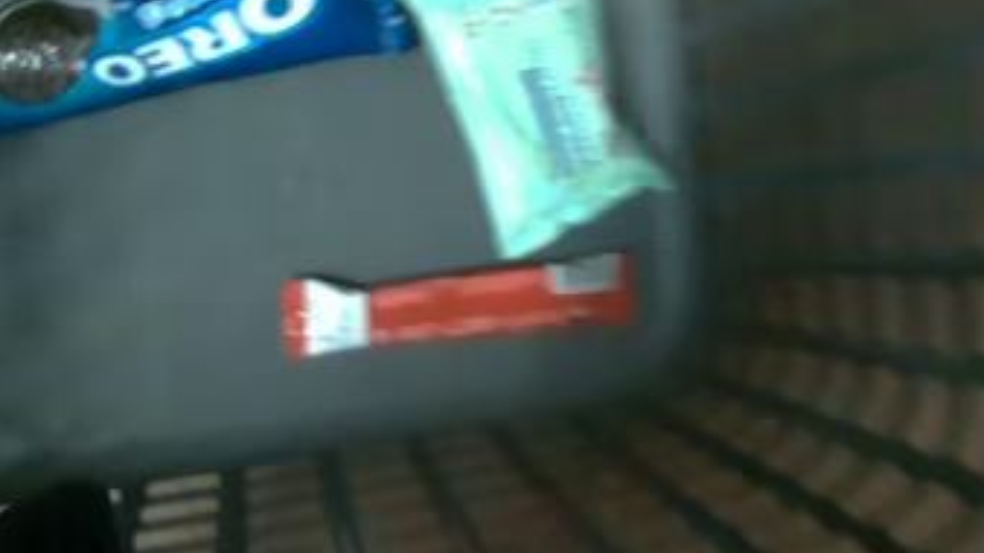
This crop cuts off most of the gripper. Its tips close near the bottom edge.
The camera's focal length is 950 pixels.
Q: how much do we shift the wrist sideways to center the fingers on the packet at pixel (4,62)
(Unit: millimeters) Return JSON. Positive means right.
A: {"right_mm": -206}
Q: Does the pale tissue pack at pixel (508,7) lie on the left-hand or right-hand side of the gripper? Return JSON.
A: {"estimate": "left"}
Q: Compute the distance along the gripper's forward axis from the finger tips to the pale tissue pack at pixel (508,7). (Unit: millimeters) Return JSON.
A: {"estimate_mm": 334}
